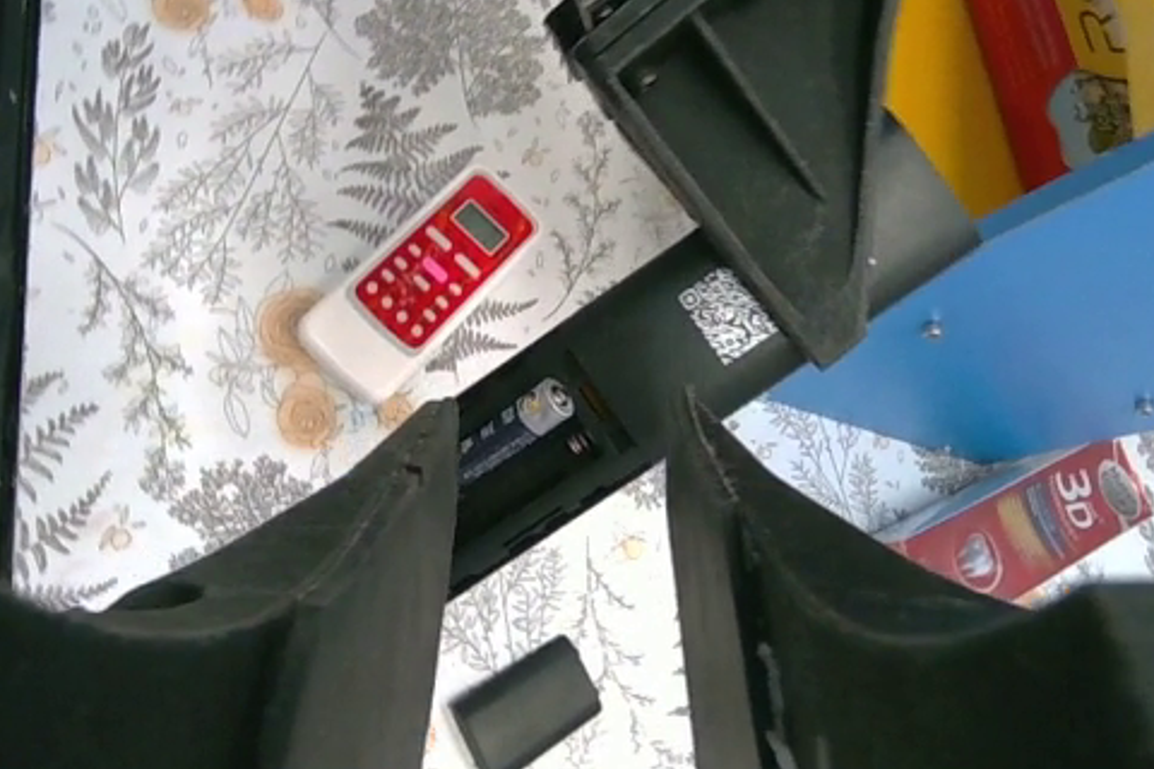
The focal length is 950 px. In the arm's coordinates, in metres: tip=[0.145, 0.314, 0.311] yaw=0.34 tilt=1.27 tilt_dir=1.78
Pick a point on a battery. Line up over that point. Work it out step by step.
Battery: pixel (546, 407)
Where the gripper would land: (302, 573)
Error right in the image ≈ 0.019 m
Error up in the image ≈ 0.018 m
Image right, in the arm's axes = (cos(yaw), sin(yaw)) = (cos(0.34), sin(0.34)) = (0.943, 0.333)
Image up, in the arm's axes = (-sin(yaw), cos(yaw)) = (-0.333, 0.943)
Move = error right × image right + error up × image up = 0.019 × (0.943, 0.333) + 0.018 × (-0.333, 0.943) = (0.012, 0.023) m
New position = tip + move = (0.145, 0.314) + (0.012, 0.023) = (0.157, 0.337) m
Length of the move = √(0.012² + 0.023²) = 0.026 m
Lined up before the move (within 0.02 m)? 0.026 ≥ 0.02, so no
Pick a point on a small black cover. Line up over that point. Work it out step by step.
Small black cover: pixel (539, 700)
Where the gripper would land: (302, 573)
Error right in the image ≈ 0.107 m
Error up in the image ≈ -0.052 m
Image right, in the arm's axes = (cos(yaw), sin(yaw)) = (cos(0.34), sin(0.34)) = (0.943, 0.333)
Image up, in the arm's axes = (-sin(yaw), cos(yaw)) = (-0.333, 0.943)
Move = error right × image right + error up × image up = 0.107 × (0.943, 0.333) + (-0.052) × (-0.333, 0.943) = (0.118, -0.013) m
New position = tip + move = (0.145, 0.314) + (0.118, -0.013) = (0.263, 0.301) m
Length of the move = √(0.118² + (-0.013)²) = 0.119 m
Lined up before the move (within 0.02 m)? 0.119 ≥ 0.02, so no
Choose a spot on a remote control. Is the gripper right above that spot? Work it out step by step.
Remote control: pixel (373, 332)
Where the gripper would land: (302, 573)
Error right in the image ≈ 0.018 m
Error up in the image ≈ 0.106 m
Image right, in the arm's axes = (cos(yaw), sin(yaw)) = (cos(0.34), sin(0.34)) = (0.943, 0.333)
Image up, in the arm's axes = (-sin(yaw), cos(yaw)) = (-0.333, 0.943)
Move = error right × image right + error up × image up = 0.018 × (0.943, 0.333) + 0.106 × (-0.333, 0.943) = (-0.018, 0.106) m
New position = tip + move = (0.145, 0.314) + (-0.018, 0.106) = (0.127, 0.420) m
Length of the move = √((-0.018)² + 0.106²) = 0.108 m
Lined up (within 0.02 m)? 0.108 ≥ 0.02, so no
